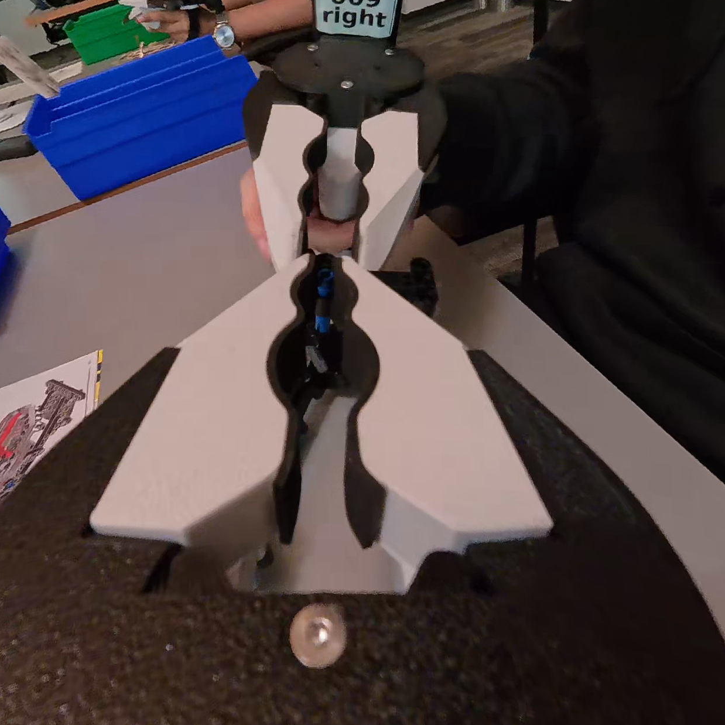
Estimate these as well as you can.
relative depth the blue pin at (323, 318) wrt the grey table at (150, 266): -12.1 inches
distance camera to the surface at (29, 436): 12.6 inches
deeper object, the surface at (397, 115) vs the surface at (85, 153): the surface at (85, 153)
